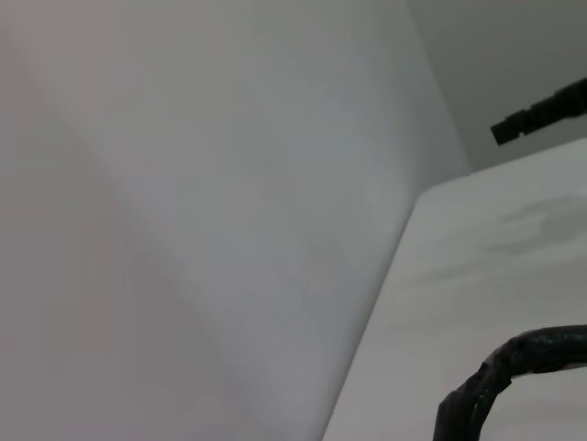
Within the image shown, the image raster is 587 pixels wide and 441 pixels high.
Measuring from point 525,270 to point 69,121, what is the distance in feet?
1.427

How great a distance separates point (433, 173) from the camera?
94.4cm

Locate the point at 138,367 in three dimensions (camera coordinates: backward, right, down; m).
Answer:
(-0.352, -0.093, 0.090)

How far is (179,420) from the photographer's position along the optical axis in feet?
1.204

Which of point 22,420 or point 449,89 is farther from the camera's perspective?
point 449,89

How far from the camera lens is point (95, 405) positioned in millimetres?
319

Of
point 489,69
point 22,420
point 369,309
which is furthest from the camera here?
point 489,69

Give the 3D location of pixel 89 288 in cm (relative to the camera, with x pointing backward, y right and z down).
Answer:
(-33.8, -11.9, 3.9)

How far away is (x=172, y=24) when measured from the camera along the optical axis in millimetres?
464

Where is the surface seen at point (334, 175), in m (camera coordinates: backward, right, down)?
(-0.655, 0.055, -0.055)

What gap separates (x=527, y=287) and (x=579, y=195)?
0.524 feet

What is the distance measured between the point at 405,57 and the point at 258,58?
17.95 inches

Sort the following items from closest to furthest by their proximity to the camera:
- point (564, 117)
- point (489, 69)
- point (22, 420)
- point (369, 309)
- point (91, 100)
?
point (22, 420), point (91, 100), point (564, 117), point (369, 309), point (489, 69)

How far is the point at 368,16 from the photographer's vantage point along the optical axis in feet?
2.718

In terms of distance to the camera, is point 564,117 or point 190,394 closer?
point 190,394

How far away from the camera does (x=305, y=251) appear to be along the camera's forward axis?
56.8 centimetres

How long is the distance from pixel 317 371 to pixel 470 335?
0.477 ft

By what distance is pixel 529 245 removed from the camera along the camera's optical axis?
1.920 feet

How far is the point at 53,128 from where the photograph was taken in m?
0.341

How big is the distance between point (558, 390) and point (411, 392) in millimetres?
118

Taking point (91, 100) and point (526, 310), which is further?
point (526, 310)

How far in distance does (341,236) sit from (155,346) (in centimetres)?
31.7

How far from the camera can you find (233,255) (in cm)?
46.7
